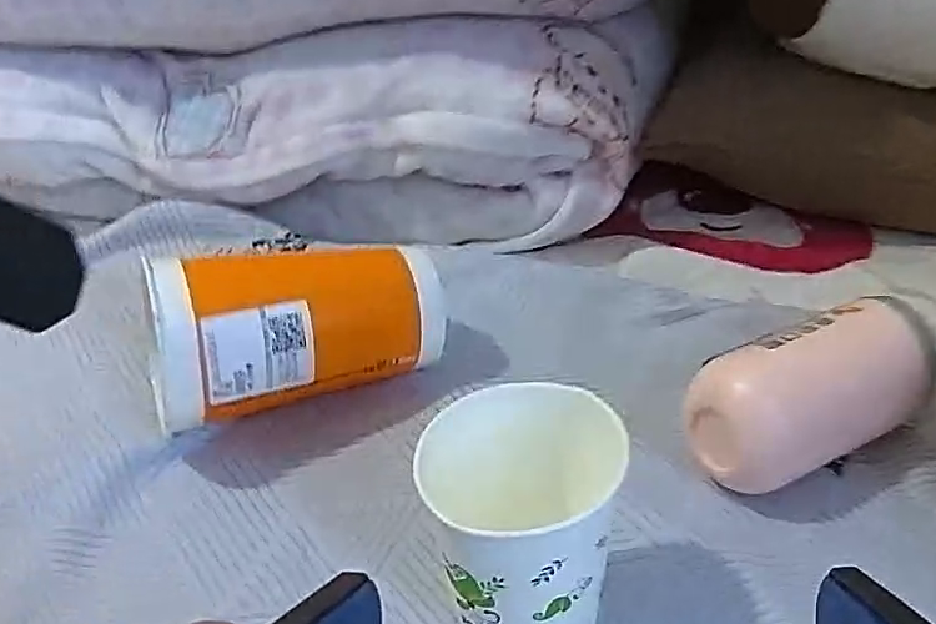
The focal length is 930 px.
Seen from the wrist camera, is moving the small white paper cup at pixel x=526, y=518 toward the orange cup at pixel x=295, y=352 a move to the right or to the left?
Left
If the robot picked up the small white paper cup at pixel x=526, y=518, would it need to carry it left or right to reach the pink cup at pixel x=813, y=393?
Right
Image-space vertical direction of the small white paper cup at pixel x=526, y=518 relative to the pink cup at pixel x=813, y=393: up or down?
Down
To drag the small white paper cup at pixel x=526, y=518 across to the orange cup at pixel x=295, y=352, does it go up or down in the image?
Up
